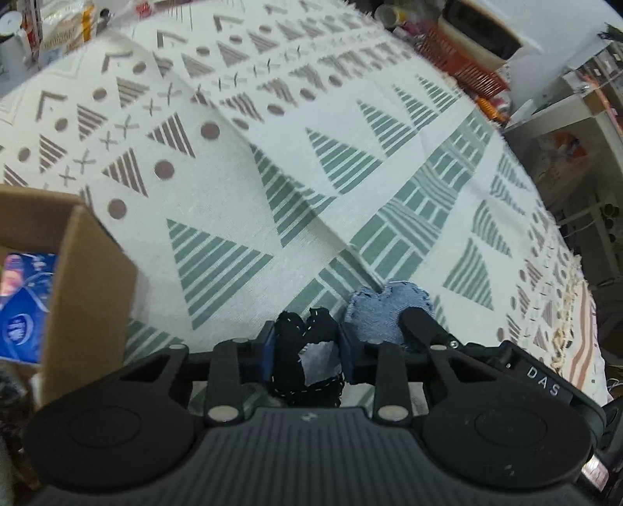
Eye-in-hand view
What's nearer the camera in this picture, the spot at (363, 371) or the spot at (469, 301)?
(a) the spot at (363, 371)
(b) the spot at (469, 301)
Answer:
a
which one closer to camera, the spot at (327, 265) or the spot at (101, 265)?
(a) the spot at (101, 265)
(b) the spot at (327, 265)
Answer:
a
How far is the spot at (327, 265) from the spot at (157, 329)?
(a) 0.123 metres
(b) 0.198 metres
Answer:
a
What depth does the camera see the spot at (157, 329) at?
(a) 0.039 metres
(b) 0.161 metres
(c) 0.063 metres
(d) 0.101 metres
Answer:
b
Is the spot at (323, 191) less than 0.5 metres away from where the picture was taken?
(a) No
(b) Yes
Answer:
b
Distance of the spot at (397, 244) from camera < 0.14 metres?
(a) No
(b) Yes
Answer:
a
If you measured straight from the spot at (363, 371) to the spot at (469, 301) with a ruler, what would you get?
(a) 0.096 metres
(b) 0.185 metres
Answer:
b
